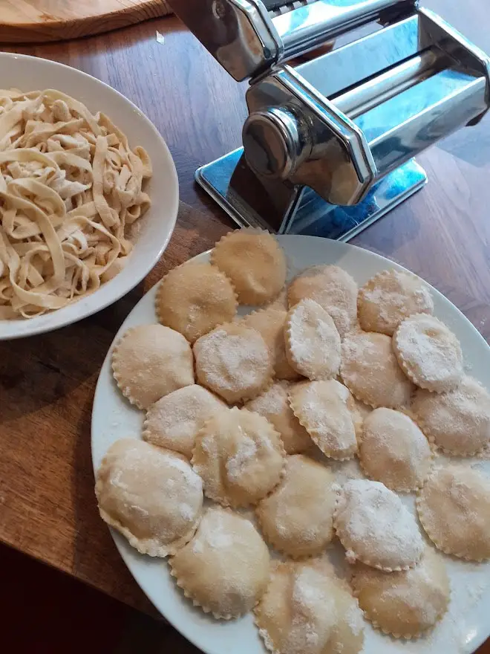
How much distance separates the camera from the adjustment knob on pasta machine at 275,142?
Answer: 50 centimetres
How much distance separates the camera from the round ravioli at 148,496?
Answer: 44 centimetres
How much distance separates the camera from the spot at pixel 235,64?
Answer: 51 centimetres
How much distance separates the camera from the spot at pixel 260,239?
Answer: 55 centimetres
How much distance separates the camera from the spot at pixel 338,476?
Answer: 50 centimetres
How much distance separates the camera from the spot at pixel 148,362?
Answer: 49 centimetres
